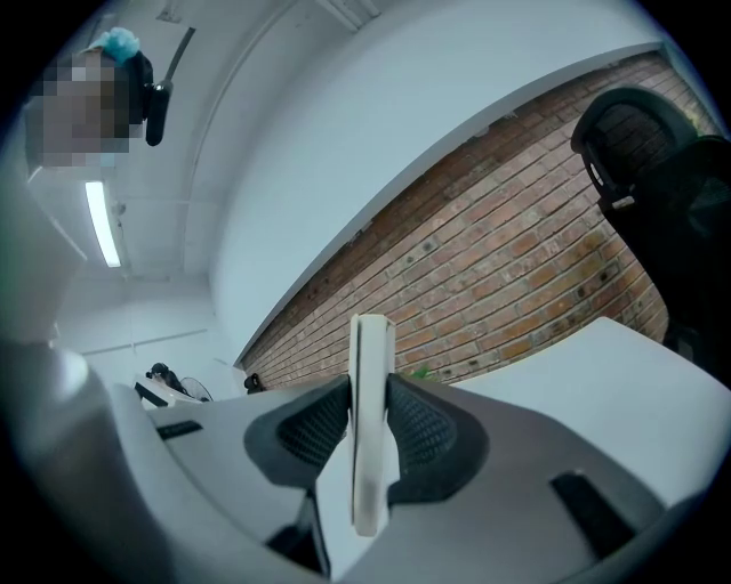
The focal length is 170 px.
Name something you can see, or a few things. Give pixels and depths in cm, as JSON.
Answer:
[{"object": "case", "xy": [371, 422], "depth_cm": 9.7}]

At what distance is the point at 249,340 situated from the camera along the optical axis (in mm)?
1473

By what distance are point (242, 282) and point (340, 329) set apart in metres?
1.136

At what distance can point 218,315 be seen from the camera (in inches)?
89.66

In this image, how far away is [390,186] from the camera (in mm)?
563

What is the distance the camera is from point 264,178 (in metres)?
1.041

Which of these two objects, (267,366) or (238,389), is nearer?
(267,366)

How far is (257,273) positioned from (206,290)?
2540mm

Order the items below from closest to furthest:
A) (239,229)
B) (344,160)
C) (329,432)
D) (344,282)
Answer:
1. (329,432)
2. (344,160)
3. (344,282)
4. (239,229)

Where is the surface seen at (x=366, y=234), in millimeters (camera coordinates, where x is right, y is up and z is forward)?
(-7, 259, 779)

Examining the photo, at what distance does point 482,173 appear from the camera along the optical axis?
0.481m

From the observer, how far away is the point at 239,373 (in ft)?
7.443

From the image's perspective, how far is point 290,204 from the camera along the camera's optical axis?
867mm

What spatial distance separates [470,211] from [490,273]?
229mm

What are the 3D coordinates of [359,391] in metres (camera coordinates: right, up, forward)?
(-0.005, -0.064, 0.100)

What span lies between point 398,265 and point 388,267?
4.4 centimetres

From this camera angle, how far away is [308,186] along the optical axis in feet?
2.536

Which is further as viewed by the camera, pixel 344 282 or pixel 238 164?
pixel 238 164
